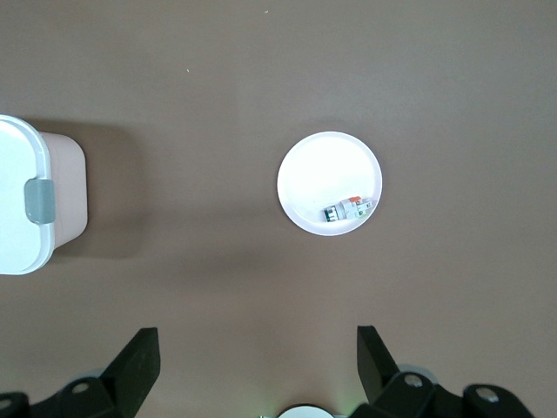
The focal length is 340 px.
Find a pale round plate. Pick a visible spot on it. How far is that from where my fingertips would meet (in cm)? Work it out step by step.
Where the fingertips would meet: at (258, 333), depth ≈ 16.4 cm
Pale round plate: at (329, 169), depth ≈ 59.8 cm
Ahead = object depth - fingertip depth = 59.8 - 16.4 = 43.4 cm
Right of the fingertips ≈ 9.7 cm
Down from the fingertips ≈ -13.2 cm
Distance = sqrt(ahead^2 + right^2 + down^2) = sqrt(43.4^2 + 9.7^2 + (-13.2)^2) = 46.4 cm
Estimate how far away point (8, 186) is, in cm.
48.7
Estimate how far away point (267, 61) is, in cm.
57.9
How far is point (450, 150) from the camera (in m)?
0.59
